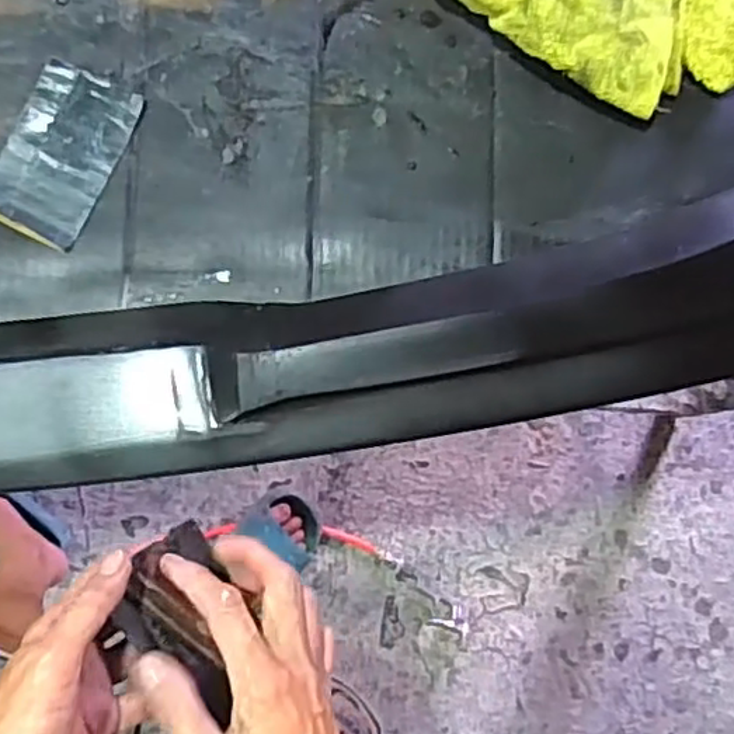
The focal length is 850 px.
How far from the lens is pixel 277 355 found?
1.626 ft

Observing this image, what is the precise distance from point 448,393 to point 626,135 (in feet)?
0.725

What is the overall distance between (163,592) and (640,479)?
3.605 feet

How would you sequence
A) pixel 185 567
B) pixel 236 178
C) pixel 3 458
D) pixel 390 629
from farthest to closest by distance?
pixel 390 629
pixel 236 178
pixel 3 458
pixel 185 567

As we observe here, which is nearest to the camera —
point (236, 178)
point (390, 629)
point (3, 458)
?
point (3, 458)

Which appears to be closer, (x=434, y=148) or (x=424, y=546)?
(x=434, y=148)

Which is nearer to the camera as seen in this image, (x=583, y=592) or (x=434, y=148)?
(x=434, y=148)

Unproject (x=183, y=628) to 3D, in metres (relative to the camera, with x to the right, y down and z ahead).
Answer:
(-0.097, 0.136, 0.449)

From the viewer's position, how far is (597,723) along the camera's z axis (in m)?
1.379

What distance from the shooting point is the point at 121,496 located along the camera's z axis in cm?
129.6

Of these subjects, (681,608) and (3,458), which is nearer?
(3,458)

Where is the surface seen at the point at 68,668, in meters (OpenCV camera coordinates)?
(-0.132, 0.132, 0.376)

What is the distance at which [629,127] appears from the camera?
1.862 feet

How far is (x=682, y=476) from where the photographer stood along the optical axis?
140.6cm

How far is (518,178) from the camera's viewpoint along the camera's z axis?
1.856 ft

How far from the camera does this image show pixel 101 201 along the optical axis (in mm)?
545

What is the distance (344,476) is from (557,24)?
0.906m

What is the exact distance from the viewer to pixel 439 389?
50.8cm

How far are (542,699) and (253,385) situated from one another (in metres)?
1.061

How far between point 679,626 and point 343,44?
1.164 metres

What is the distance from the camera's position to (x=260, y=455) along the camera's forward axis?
506mm

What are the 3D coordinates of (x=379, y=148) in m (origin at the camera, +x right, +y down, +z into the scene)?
(0.008, -0.147, 0.560)

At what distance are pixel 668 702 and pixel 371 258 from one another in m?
1.131
